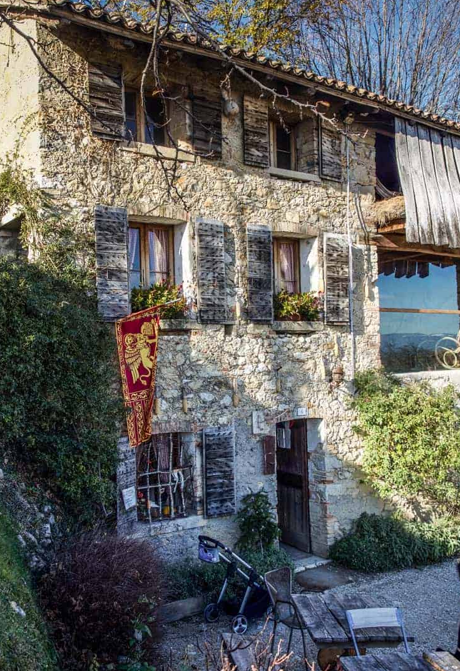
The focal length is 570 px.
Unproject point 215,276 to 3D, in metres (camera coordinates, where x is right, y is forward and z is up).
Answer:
(-0.20, 7.96, 0.83)

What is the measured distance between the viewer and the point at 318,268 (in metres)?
9.09

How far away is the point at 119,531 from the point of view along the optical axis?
6.87m

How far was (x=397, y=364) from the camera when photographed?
1017cm

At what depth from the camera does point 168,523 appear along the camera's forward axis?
7517mm

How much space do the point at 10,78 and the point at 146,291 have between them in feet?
11.2

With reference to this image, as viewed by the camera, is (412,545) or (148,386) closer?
(148,386)

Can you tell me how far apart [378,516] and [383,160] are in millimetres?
6691

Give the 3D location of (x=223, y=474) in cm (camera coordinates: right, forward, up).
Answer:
(-9, 788, -192)

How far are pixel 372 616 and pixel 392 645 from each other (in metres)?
0.41

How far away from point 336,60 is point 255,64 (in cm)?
854

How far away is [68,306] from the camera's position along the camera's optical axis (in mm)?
6627

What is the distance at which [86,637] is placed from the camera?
4.63 m

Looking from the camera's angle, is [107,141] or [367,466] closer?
[107,141]

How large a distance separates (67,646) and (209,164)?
616cm

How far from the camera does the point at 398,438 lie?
8.89m

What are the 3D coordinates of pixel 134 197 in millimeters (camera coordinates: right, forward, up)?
(-1261, 7536, 1814)

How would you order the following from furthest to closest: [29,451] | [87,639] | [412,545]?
1. [412,545]
2. [29,451]
3. [87,639]

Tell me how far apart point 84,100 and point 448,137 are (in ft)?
21.4

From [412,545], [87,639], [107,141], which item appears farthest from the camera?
[412,545]

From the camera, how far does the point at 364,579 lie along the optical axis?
8242 millimetres

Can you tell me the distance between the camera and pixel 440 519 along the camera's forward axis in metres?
9.59

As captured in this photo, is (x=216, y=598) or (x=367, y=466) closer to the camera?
(x=216, y=598)
